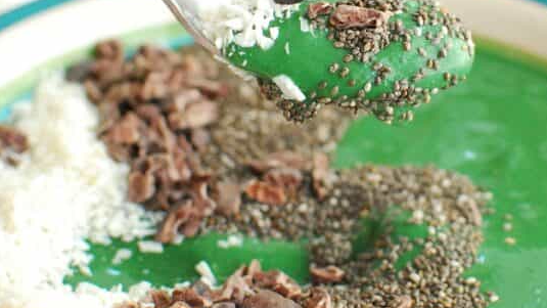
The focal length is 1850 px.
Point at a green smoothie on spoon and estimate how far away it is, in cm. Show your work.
Location: (338, 42)
Endpoints: (202, 18), (470, 62)
Size in the image = sqrt((470 - 202)^2 + (62 - 18)^2) = 272 px
Real size: about 4.9 cm
Depth = focal length * real size / size in the image = 1850 * 4.9 / 272 = 33.3 cm
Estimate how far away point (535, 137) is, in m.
0.375
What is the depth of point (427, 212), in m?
0.352
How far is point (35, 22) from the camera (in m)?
0.380
